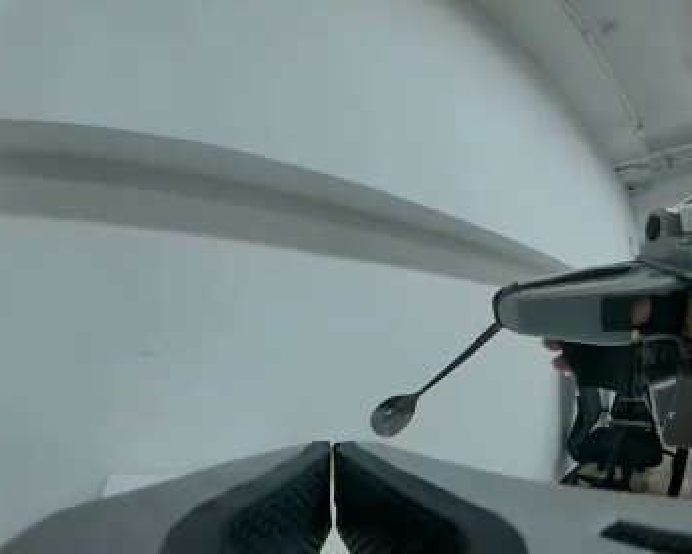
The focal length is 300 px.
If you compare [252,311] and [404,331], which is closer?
[252,311]

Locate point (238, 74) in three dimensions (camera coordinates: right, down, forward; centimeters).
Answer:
(-25.9, -50.6, 64.0)

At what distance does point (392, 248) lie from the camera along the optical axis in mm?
1004

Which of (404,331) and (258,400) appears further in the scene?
(404,331)

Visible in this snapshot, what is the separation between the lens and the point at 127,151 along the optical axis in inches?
22.26

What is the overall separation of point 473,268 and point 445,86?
0.769 meters

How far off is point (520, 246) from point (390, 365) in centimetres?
80.9

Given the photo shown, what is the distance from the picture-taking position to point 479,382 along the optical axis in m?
1.165

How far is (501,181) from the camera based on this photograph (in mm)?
1186

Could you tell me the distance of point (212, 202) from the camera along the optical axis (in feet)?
2.378

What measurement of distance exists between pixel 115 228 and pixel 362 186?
24.75 inches

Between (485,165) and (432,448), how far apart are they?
112.2 centimetres

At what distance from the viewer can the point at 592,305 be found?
13.2 centimetres

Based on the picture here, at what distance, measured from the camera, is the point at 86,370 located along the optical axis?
0.512 m

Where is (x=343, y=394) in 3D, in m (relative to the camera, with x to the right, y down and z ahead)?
(-0.007, 0.344, 0.831)

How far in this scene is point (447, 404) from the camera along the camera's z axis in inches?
41.29

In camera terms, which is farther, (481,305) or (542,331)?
(481,305)

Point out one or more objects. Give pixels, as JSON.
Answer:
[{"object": "spoon", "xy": [432, 384]}]
